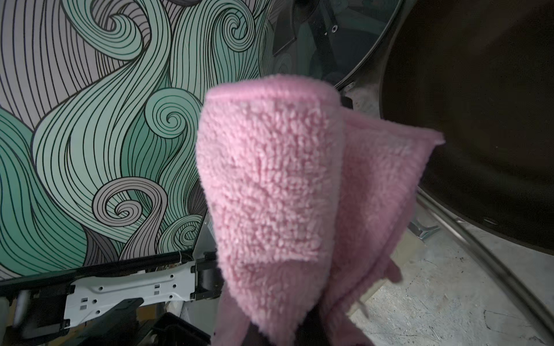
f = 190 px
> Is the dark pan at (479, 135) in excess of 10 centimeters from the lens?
yes
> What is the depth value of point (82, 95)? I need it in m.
0.425 meters or so.
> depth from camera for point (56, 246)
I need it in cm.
Estimated at 52.3 centimeters.
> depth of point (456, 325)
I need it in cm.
About 24.2 centimeters.
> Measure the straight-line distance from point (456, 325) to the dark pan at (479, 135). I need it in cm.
That's roughly 21.9 centimeters.
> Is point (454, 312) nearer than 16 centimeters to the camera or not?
no
